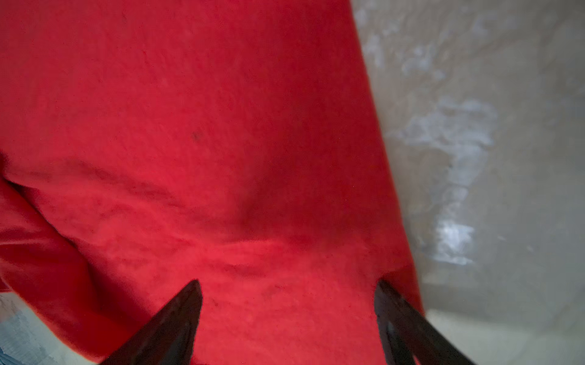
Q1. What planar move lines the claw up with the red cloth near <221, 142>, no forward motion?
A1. left 2.9 cm, up 6.0 cm

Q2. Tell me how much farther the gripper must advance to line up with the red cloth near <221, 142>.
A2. 2.9 cm

